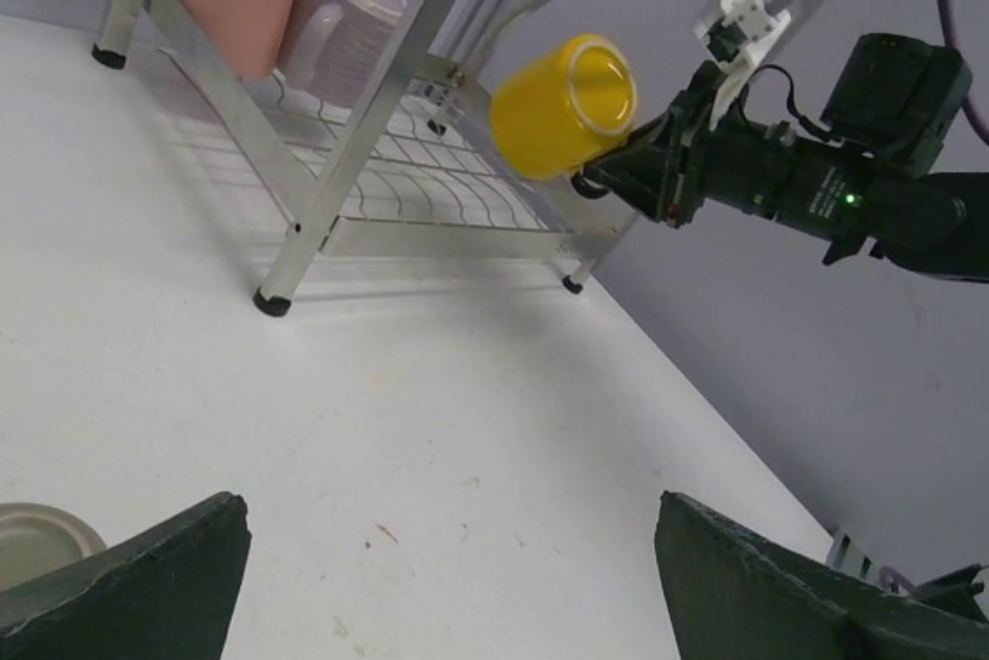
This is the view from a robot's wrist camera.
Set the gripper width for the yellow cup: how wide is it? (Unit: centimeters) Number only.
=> 11.1
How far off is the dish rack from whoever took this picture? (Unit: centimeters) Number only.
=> 64.0
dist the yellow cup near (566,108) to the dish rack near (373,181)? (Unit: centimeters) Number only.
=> 21.4
